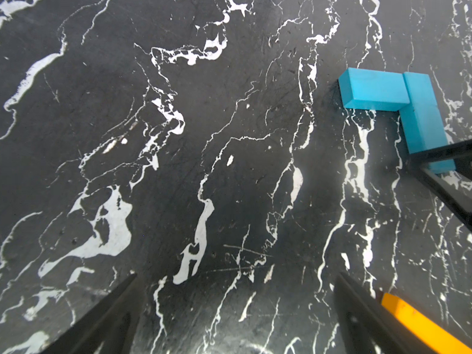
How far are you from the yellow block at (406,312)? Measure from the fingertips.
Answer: approx. 126 millimeters
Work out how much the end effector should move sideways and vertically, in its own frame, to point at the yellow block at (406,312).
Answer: right by 112 millimeters, down by 55 millimeters
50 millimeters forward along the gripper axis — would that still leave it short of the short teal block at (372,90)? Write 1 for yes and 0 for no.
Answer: 1
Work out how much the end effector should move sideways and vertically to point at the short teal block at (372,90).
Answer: right by 117 millimeters, up by 64 millimeters
